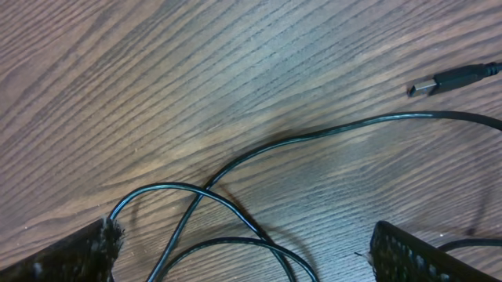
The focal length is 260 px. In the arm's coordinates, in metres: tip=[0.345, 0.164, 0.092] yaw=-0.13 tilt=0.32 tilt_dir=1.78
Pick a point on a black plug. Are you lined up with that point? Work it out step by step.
Black plug: pixel (452, 79)
Going straight down, the gripper lands at: (263, 169)
Offset right in the image ≈ 0.123 m
Offset up in the image ≈ 0.065 m
Image right, in the arm's axes = (cos(yaw), sin(yaw)) = (cos(-0.13), sin(-0.13)) = (0.992, -0.130)
Image up, in the arm's axes = (-sin(yaw), cos(yaw)) = (0.130, 0.992)
Move = offset right × image right + offset up × image up = 0.123 × (0.992, -0.130) + 0.065 × (0.130, 0.992) = (0.130, 0.048) m
New position = tip + move = (0.345, 0.164) + (0.130, 0.048) = (0.475, 0.212) m
Length of the move = √(0.130² + 0.048²) = 0.139 m
Lined up (within 0.02 m)? 0.139 ≥ 0.02, so no
